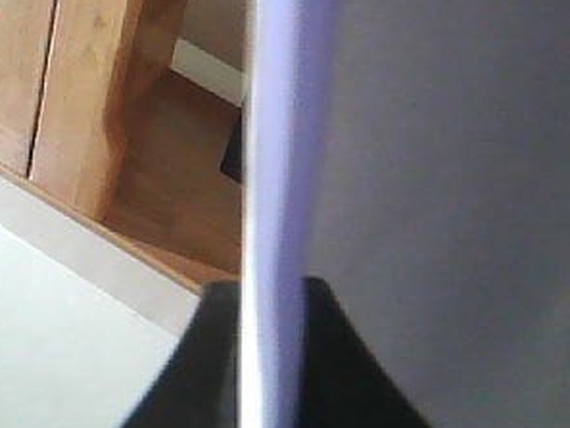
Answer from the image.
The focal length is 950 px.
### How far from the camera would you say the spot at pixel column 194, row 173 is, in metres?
The spot at pixel column 194, row 173 appears at a camera distance of 0.93 m.

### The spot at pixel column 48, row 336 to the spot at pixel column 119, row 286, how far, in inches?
The spot at pixel column 48, row 336 and the spot at pixel column 119, row 286 are 6 in apart.

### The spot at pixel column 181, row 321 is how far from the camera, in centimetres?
The distance from the camera to the spot at pixel column 181, row 321 is 90 cm.

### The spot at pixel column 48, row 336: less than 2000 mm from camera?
yes

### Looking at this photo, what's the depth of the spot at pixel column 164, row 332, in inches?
The spot at pixel column 164, row 332 lies at roughly 36 in from the camera.

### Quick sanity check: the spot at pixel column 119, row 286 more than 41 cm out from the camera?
yes

